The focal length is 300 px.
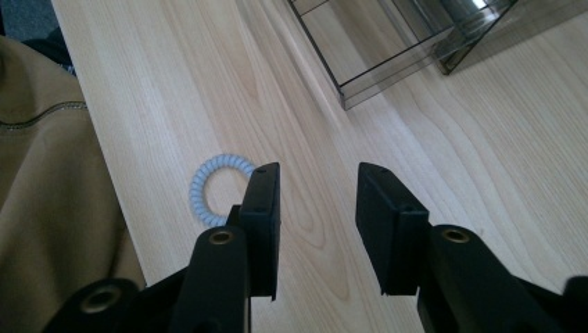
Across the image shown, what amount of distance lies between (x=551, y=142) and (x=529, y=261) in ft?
0.287

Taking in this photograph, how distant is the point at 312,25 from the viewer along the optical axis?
0.784 ft

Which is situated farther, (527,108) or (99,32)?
(99,32)

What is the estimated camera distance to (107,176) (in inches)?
9.04

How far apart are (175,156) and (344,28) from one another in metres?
0.163

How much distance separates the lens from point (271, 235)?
2.96 inches

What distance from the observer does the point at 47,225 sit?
0.673 ft

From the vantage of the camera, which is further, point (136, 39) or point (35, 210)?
point (136, 39)

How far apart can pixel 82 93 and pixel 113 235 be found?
114 millimetres

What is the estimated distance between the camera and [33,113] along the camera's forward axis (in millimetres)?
236

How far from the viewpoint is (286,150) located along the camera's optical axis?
218 mm

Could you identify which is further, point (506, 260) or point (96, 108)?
point (96, 108)

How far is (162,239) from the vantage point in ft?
0.679

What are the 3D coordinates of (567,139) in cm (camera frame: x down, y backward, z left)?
(-1.9, -21.6, -19.8)

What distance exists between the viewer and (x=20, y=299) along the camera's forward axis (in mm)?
191

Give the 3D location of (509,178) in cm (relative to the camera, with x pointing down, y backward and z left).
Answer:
(0.9, -21.1, -15.3)

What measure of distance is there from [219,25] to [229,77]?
46mm
